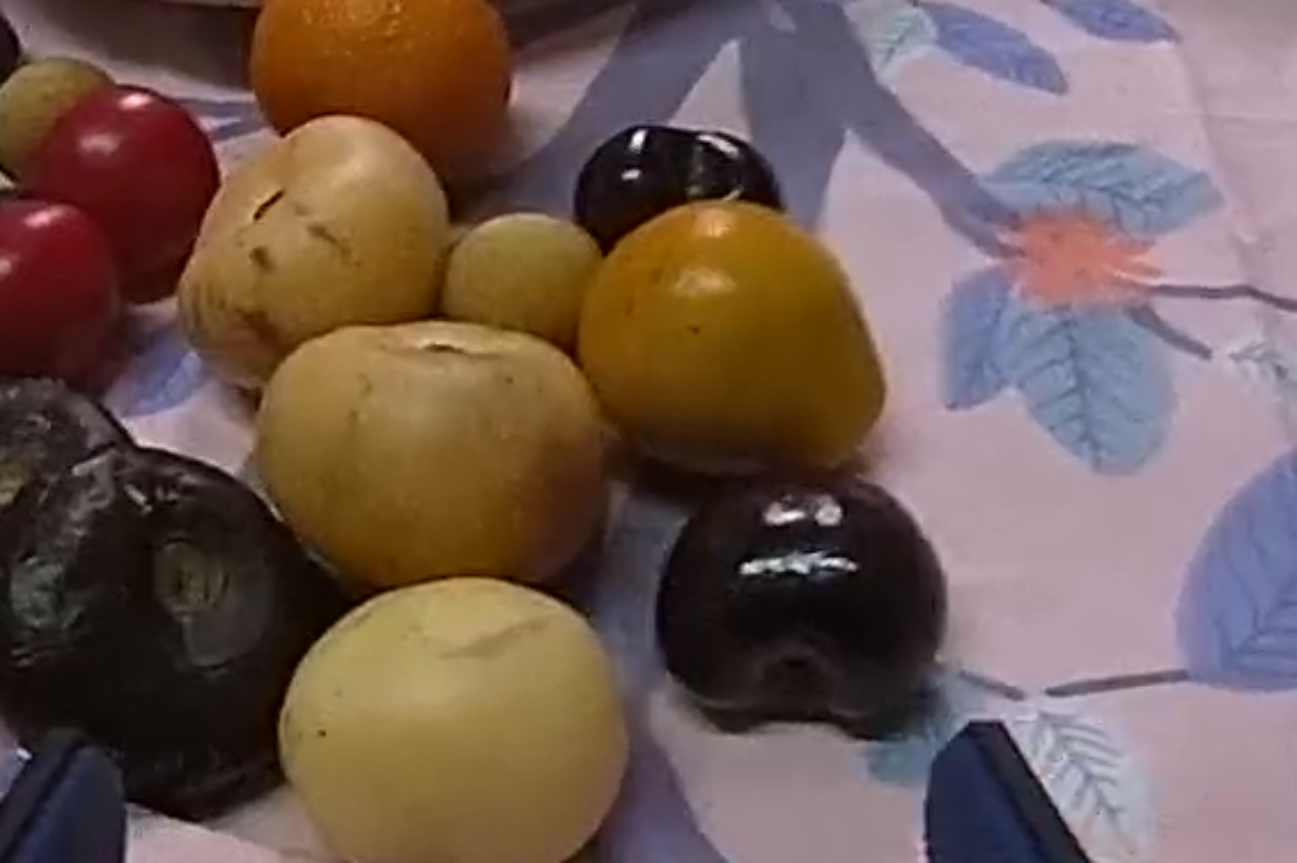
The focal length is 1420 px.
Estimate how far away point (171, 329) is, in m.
0.23
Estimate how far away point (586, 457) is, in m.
0.17
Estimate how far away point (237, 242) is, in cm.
19.9
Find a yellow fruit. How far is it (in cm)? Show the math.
Position in the image: (731, 352)
Endpoints: (579, 336), (871, 336)
Size in pixels = 871 - 579 = 292 px
Real size ≈ 4.0 cm
Depth = focal length * real size / size in pixels = 1420 * 4.0 / 292 = 19.5 cm
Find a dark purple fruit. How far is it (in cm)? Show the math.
Position in the image: (795, 591)
Endpoints: (656, 592), (947, 610)
Size in pixels = sqrt((947 - 656)^2 + (610 - 592)^2) = 292 px
Real size ≈ 3.6 cm
Depth = focal length * real size / size in pixels = 1420 * 3.6 / 292 = 17.5 cm
